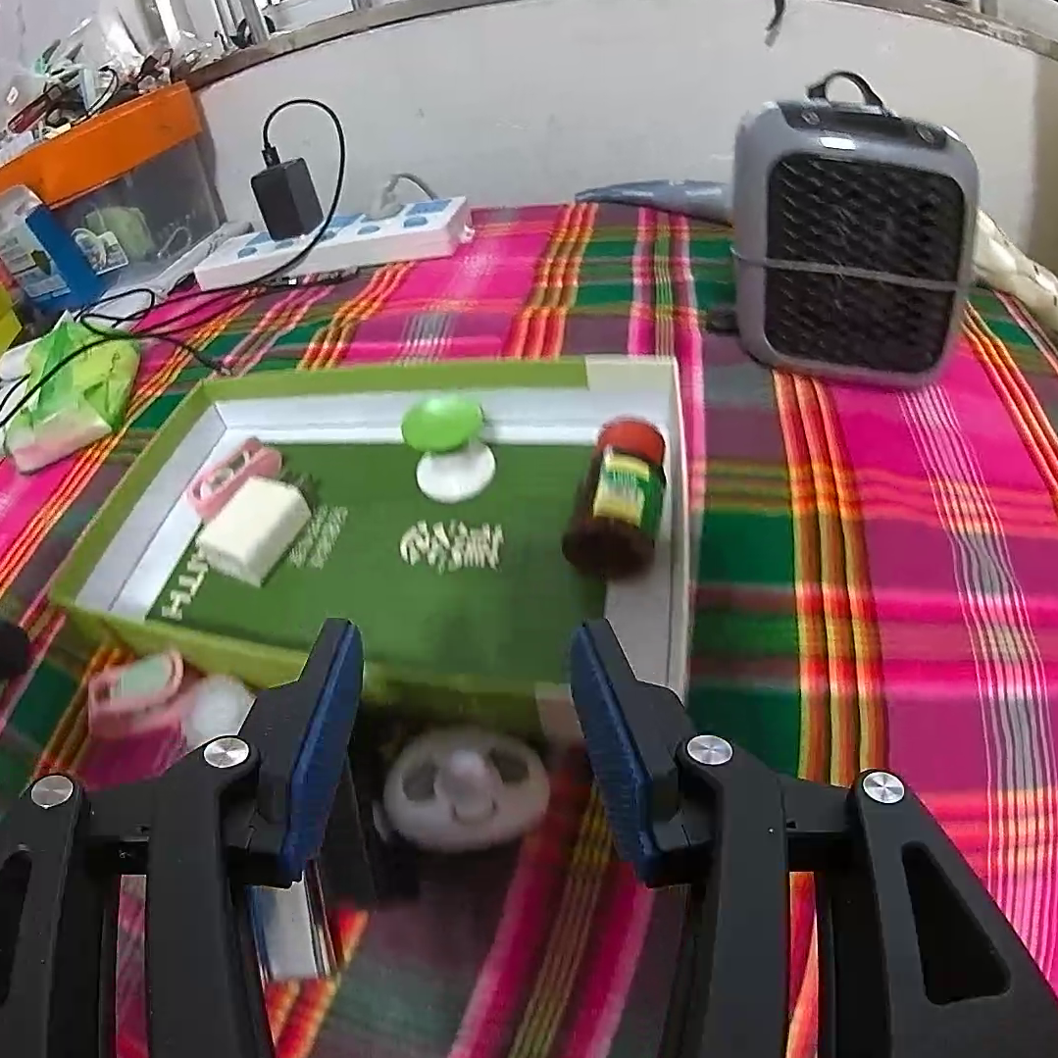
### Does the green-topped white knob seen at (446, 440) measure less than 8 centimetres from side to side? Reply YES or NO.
YES

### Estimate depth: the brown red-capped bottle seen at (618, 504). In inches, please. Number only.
7.4

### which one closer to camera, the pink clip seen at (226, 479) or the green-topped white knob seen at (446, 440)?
green-topped white knob

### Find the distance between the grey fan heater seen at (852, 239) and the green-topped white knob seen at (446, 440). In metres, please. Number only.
0.193

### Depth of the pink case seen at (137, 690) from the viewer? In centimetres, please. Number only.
18.3

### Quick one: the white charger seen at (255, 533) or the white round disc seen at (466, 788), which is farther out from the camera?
white charger

